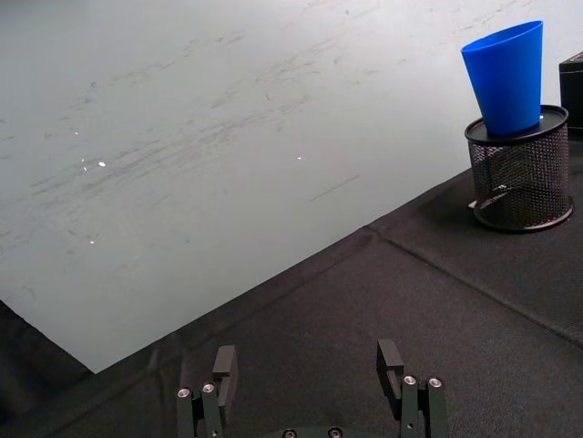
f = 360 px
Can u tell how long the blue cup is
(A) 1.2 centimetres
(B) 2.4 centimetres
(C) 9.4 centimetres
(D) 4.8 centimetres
(C) 9.4 centimetres
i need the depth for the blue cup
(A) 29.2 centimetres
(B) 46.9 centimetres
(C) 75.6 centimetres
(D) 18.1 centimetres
(A) 29.2 centimetres
